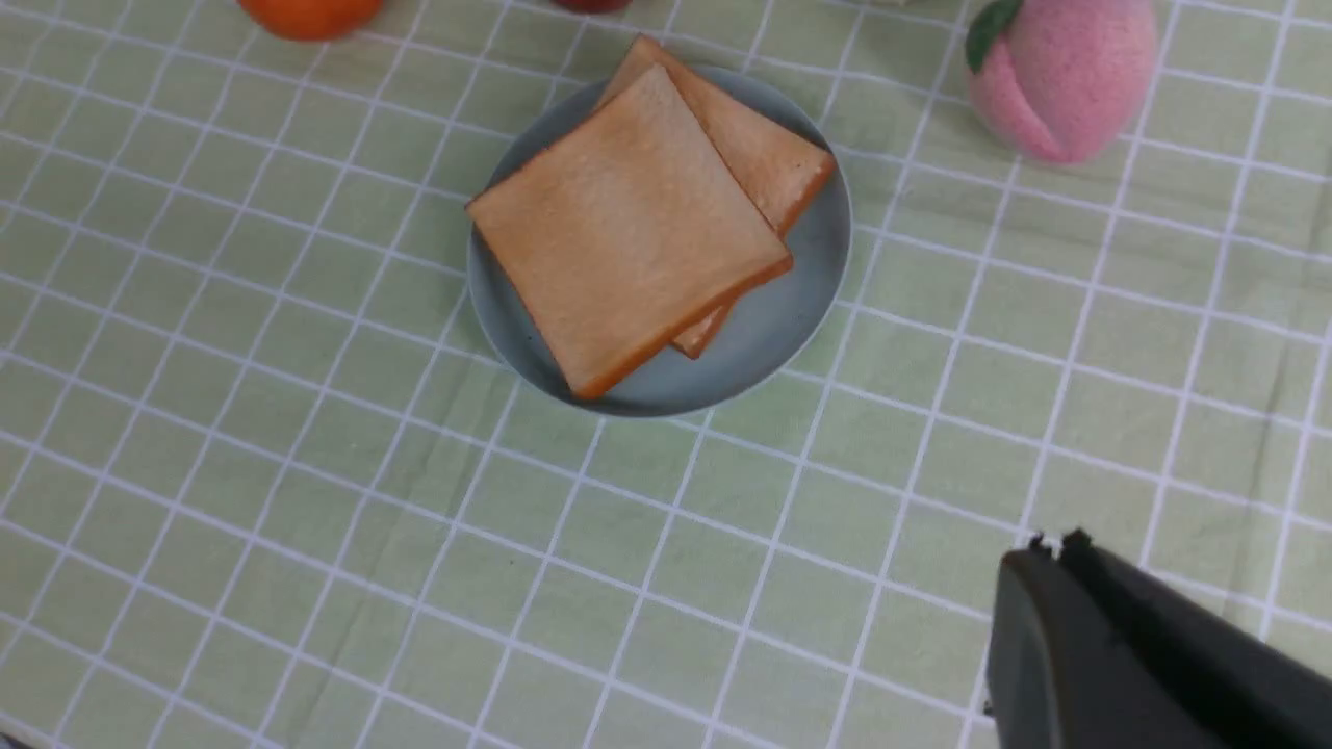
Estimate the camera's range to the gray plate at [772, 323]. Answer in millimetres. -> roughly 437 mm
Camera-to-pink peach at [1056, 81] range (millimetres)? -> roughly 383 mm
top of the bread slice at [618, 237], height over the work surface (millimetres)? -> roughly 49 mm
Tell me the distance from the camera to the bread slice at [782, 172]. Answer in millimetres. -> roughly 426 mm
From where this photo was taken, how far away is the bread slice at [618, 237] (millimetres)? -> roughly 427 mm
